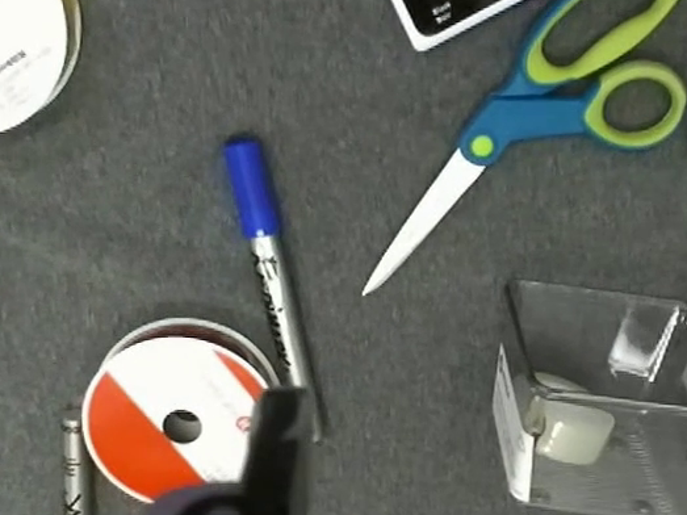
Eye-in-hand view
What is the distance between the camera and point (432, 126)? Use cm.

45.9 cm

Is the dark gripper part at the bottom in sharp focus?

No, it's blurry

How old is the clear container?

Can't tell from the photo

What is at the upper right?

A pair of scissors

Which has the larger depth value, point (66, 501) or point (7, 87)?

point (66, 501)

